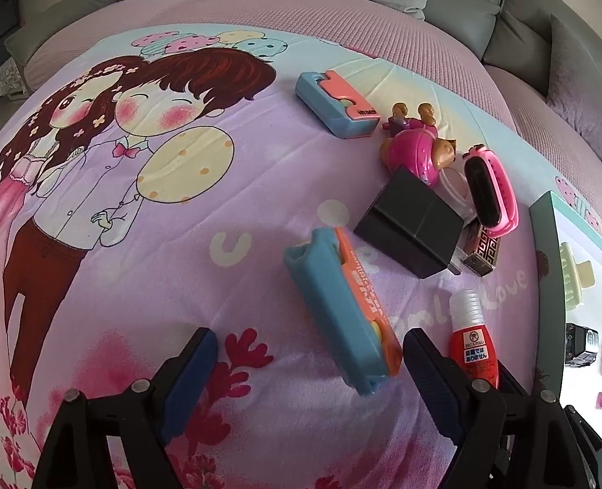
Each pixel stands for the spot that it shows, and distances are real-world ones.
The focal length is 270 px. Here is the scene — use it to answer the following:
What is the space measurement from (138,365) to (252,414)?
5.8 centimetres

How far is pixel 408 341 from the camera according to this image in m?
0.104

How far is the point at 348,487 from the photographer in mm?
84

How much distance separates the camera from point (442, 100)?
0.230 meters

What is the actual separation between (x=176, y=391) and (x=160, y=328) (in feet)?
0.165

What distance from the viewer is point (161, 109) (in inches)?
6.70

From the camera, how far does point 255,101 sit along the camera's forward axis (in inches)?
7.11

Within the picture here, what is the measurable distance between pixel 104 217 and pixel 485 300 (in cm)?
24.4

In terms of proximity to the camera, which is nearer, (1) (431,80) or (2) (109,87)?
(2) (109,87)

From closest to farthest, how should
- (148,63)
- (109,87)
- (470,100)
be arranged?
(109,87)
(148,63)
(470,100)

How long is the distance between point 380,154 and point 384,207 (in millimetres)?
69

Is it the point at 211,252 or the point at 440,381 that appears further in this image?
the point at 211,252

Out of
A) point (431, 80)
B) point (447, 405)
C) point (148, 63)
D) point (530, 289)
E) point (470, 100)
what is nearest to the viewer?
point (447, 405)

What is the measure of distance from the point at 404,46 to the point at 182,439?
20.24 inches

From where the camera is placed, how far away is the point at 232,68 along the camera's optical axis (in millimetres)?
200

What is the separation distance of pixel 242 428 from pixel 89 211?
15.5cm

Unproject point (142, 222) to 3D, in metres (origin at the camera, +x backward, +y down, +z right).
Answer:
(-0.132, -0.014, -0.090)

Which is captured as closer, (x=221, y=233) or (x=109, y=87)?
(x=221, y=233)

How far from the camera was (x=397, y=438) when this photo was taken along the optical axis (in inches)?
3.88

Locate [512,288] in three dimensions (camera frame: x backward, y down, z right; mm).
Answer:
(-143, 28, 150)

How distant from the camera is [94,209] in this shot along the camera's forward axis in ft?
0.431

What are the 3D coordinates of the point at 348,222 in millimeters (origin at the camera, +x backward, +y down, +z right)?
(-148, -12, 27)

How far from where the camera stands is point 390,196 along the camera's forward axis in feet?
0.416
